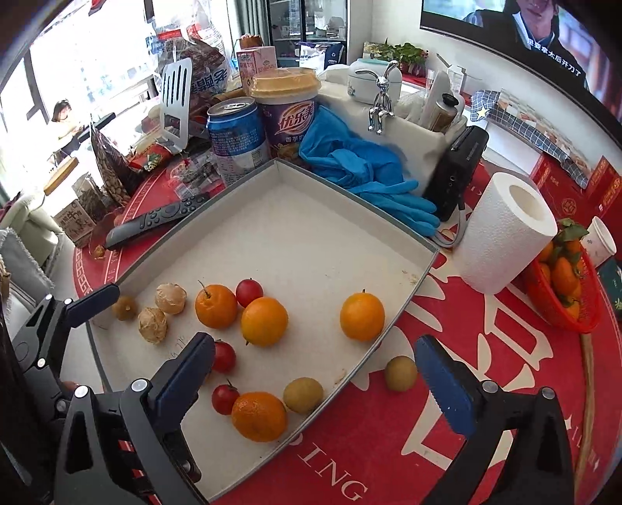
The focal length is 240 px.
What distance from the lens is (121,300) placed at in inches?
7.00

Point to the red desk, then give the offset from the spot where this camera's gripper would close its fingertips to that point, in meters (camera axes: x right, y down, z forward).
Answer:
[424, 411], offset (0.086, 0.078, 0.019)

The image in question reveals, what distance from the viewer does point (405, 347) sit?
17.9 cm

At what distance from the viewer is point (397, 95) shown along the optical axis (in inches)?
7.41

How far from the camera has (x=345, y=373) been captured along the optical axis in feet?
0.55

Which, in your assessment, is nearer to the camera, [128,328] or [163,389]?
[163,389]

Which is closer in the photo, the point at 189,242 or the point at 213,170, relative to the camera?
the point at 189,242

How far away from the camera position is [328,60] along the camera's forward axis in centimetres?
122.0

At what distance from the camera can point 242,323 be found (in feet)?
0.55

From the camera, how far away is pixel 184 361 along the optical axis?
8.0 cm

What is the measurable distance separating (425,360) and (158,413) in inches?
4.27

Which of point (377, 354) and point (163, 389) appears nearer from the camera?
point (163, 389)

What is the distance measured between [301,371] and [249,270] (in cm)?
10.3

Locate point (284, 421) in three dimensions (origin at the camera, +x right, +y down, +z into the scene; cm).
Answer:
(-1.8, 9.9, 12.8)

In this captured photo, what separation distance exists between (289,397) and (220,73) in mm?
452

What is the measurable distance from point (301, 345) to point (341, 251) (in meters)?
0.10

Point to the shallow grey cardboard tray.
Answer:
(218,194)

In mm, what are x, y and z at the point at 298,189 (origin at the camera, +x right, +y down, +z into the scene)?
(-17, -88, 266)

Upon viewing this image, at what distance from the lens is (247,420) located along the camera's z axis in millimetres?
121
